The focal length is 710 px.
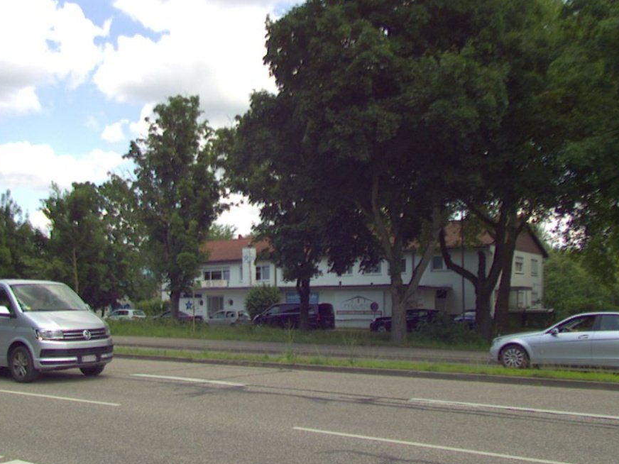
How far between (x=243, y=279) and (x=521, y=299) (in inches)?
927

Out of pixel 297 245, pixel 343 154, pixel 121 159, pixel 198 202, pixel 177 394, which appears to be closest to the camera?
pixel 177 394

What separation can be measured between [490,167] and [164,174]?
25182mm

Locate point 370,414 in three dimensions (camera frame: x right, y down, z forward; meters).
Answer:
(0.79, 2.31, 9.26)

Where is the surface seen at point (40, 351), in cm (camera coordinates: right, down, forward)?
(-528, 226, 1322)

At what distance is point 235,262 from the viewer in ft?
226

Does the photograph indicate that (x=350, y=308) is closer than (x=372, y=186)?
No

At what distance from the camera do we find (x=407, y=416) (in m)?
9.16

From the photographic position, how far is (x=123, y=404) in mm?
9619

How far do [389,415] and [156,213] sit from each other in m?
36.9

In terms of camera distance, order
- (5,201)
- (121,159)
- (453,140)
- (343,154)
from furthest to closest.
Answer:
(5,201), (121,159), (453,140), (343,154)

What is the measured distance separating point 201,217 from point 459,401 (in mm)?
32461

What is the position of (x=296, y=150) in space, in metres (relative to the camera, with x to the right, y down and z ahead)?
(-0.55, -2.84, 26.13)

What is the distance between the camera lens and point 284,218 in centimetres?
3556

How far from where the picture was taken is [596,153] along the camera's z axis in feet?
68.1

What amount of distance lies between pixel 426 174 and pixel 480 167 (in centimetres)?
181

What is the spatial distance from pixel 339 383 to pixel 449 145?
43.7ft

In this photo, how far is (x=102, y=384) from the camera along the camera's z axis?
488 inches

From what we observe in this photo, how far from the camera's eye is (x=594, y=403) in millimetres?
10426

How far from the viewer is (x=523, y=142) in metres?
26.2

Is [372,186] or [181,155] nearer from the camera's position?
[372,186]

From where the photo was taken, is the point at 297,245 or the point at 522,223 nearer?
the point at 297,245

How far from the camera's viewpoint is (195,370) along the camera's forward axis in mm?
15201
